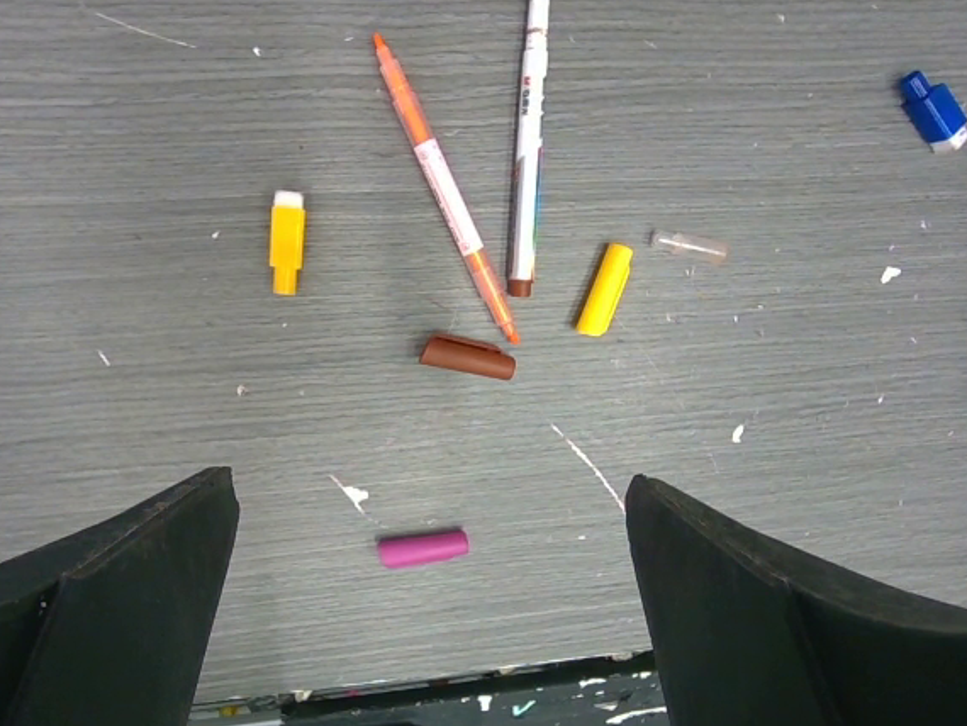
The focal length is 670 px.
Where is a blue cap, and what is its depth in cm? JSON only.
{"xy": [932, 107], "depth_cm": 29.4}
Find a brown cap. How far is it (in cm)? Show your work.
Location: (452, 353)
Opposite edges: (427, 347), (515, 365)
Size in pixels = sqrt((515 - 427)**2 + (365 - 347)**2) = 90 px
True size ~ 4.0 cm
Distance = focal length * true size / size in pixels = 670 * 4.0 / 90 = 29.8 cm
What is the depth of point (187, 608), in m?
0.118
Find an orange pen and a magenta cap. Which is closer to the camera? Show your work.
Orange pen: at (408, 107), depth ~ 26.6 cm
Magenta cap: at (408, 550), depth ~ 30.5 cm
Depths: 26.6 < 30.5
Answer: orange pen
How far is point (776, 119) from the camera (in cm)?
29.6
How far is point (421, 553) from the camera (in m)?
0.305
